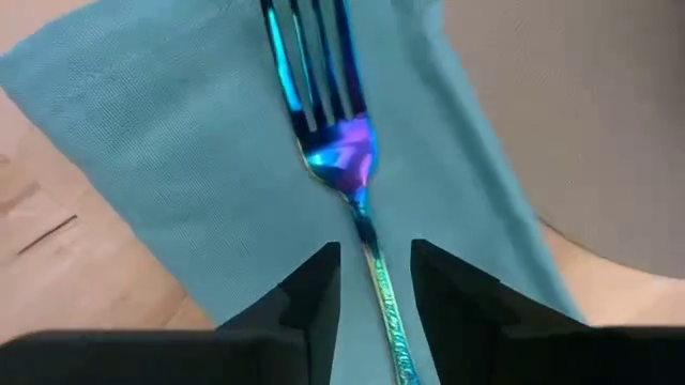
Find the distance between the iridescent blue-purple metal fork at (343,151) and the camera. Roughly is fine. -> 5 in or so.
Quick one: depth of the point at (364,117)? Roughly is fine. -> It's 5 in away.
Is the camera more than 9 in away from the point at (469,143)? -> no
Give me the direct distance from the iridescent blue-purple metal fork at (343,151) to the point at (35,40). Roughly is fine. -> My estimate is 4 in.
